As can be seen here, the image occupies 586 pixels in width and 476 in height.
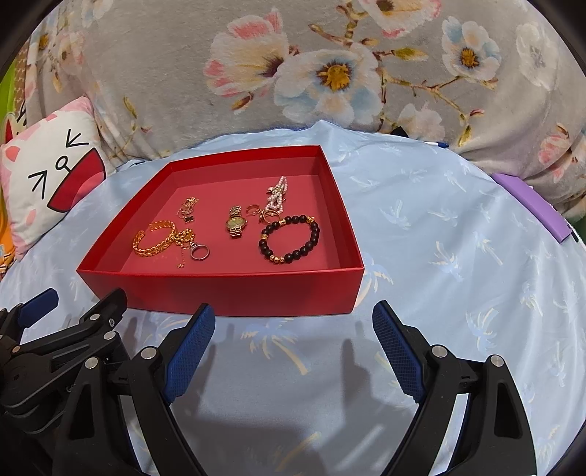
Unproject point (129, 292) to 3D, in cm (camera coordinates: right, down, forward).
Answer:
(-13.3, 3.7, 14.4)

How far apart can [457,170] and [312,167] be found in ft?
0.927

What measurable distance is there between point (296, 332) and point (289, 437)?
0.074 meters

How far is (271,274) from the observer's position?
129 millimetres

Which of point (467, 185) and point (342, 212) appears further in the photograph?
point (467, 185)

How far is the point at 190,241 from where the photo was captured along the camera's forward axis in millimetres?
229

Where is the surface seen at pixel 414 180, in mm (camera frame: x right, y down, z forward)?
(178, -98, 295)

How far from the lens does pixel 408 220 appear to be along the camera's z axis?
0.246 meters

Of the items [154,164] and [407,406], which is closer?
[407,406]

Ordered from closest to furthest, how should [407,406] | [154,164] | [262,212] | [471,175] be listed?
1. [407,406]
2. [262,212]
3. [471,175]
4. [154,164]

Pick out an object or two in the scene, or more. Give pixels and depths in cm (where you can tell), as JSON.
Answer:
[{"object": "gold bangle", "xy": [154, 239]}, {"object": "shallow red box", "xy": [227, 289], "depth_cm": 13.8}, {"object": "gold watch", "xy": [235, 222], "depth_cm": 24.2}, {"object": "dark bead bracelet", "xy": [290, 239]}, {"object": "cat-face pillow", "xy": [48, 179]}, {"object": "silver ring", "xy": [200, 252]}]

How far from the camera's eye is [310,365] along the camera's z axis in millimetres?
132

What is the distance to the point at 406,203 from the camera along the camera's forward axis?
0.268 metres

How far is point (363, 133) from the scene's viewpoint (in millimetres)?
427

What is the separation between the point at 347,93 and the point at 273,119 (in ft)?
0.554

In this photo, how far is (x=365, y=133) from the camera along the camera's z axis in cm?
42.8

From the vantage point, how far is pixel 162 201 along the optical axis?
0.293m

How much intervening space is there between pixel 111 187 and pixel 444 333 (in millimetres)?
573
